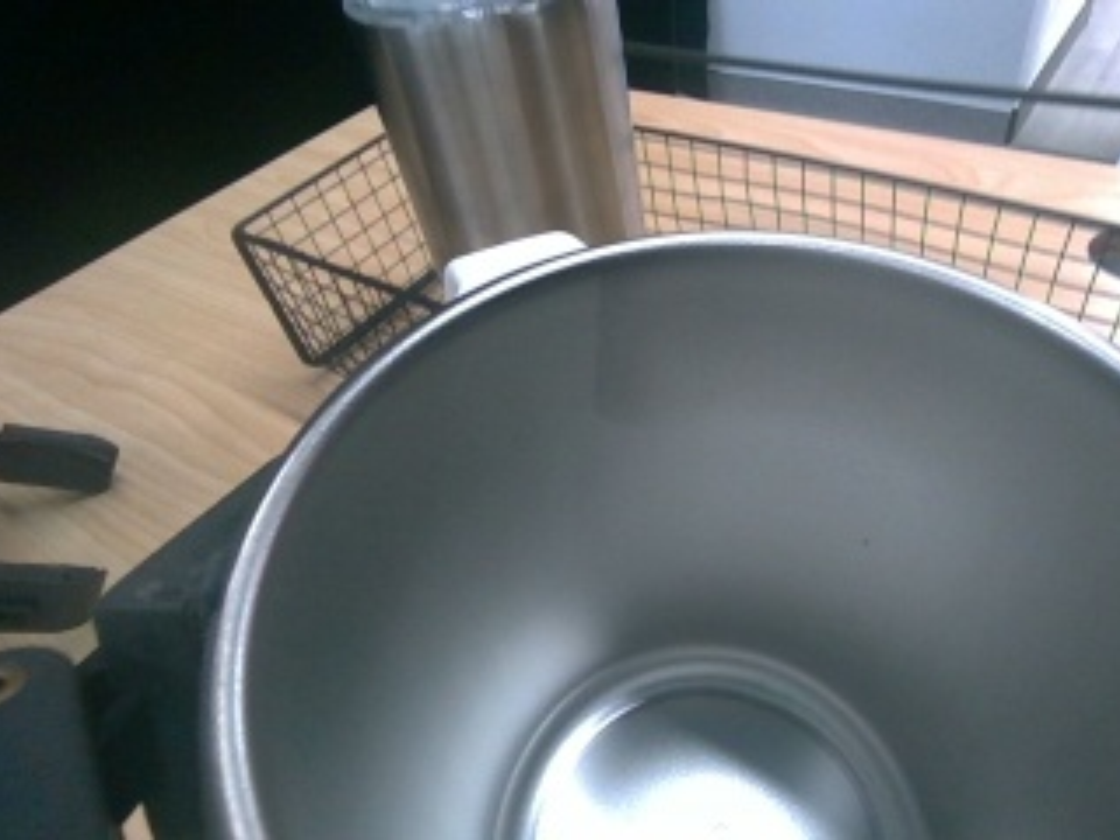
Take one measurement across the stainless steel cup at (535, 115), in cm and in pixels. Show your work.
Physical size: about 7.9 cm
Edges: (391, 133), (624, 105)
Size in the image = sqrt((624 - 391)^2 + (133 - 105)^2) = 235 px
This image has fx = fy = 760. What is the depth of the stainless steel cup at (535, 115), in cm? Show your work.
Distance from the camera = focal length * physical size / size in the image = 760 * 7.9 / 235 = 25.5 cm
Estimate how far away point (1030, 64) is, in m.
1.68
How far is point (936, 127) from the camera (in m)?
1.79
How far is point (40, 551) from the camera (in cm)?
31.1
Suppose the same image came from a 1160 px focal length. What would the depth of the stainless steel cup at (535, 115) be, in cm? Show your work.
Distance from the camera = focal length * physical size / size in the image = 1160 * 7.9 / 235 = 39.0 cm
